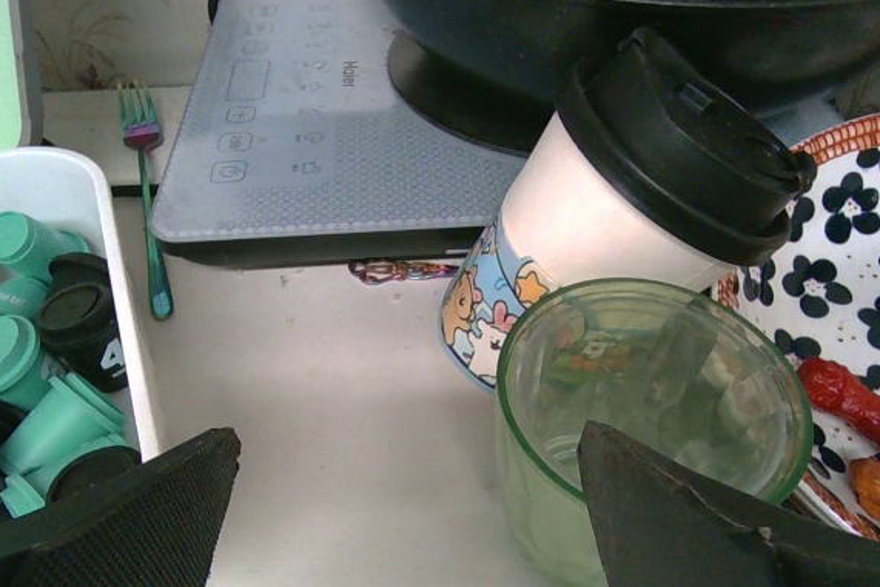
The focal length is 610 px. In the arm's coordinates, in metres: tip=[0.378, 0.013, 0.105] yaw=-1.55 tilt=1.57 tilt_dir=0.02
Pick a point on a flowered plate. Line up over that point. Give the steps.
Flowered plate: at (823, 298)
Going straight down, the gripper lands at: (403, 584)
Offset right in the picture ≈ 0.175 m
Offset up in the picture ≈ 0.100 m
Picture right, in the arm's axes = (cos(yaw), sin(yaw)) = (cos(-1.55), sin(-1.55)) = (0.021, -1.000)
Picture up, in the arm's axes = (-sin(yaw), cos(yaw)) = (1.000, 0.021)
Move = offset right · picture right + offset up · picture up = 0.175 · (0.021, -1.000) + 0.100 · (1.000, 0.021) = (0.104, -0.173) m
Target = tip + move = (0.378, 0.013) + (0.104, -0.173) = (0.482, -0.160) m
Distance to move = √(0.104² + (-0.173)²) = 0.202 m
Already lined up (within 0.02 m)? 0.202 ≥ 0.02, so no
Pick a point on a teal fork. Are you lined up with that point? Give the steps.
Teal fork: at (137, 116)
Going straight down, the gripper lands at: (403, 584)
Offset right in the picture ≈ -0.180 m
Offset up in the picture ≈ 0.306 m
Picture right, in the arm's axes = (cos(yaw), sin(yaw)) = (cos(-1.55), sin(-1.55)) = (0.021, -1.000)
Picture up, in the arm's axes = (-sin(yaw), cos(yaw)) = (1.000, 0.021)
Move = offset right · picture right + offset up · picture up = -0.180 · (0.021, -1.000) + 0.306 · (1.000, 0.021) = (0.302, 0.186) m
Target = tip + move = (0.378, 0.013) + (0.302, 0.186) = (0.680, 0.199) m
Distance to move = √(0.302² + 0.186²) = 0.355 m
Lined up (within 0.02 m)? 0.355 ≥ 0.02, so no
